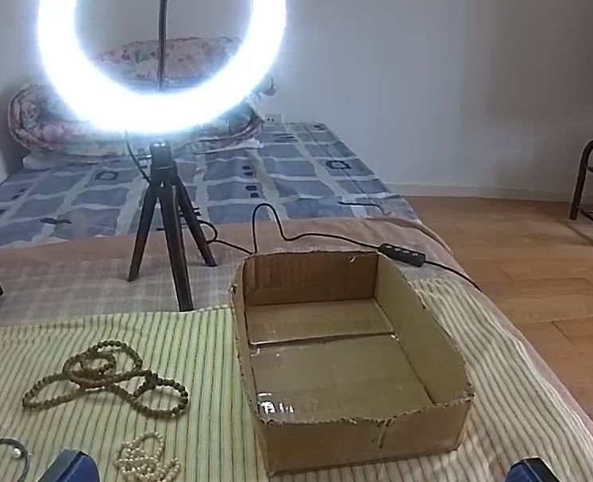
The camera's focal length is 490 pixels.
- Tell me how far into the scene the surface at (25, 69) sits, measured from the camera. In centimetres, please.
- 135.8 cm.
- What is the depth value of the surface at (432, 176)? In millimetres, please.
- 2029 mm.
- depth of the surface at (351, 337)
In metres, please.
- 0.500 m.
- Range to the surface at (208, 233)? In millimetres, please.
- 768 mm.
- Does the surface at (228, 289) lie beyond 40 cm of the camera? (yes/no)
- Yes.
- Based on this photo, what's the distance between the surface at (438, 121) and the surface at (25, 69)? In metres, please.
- 1.569 m.
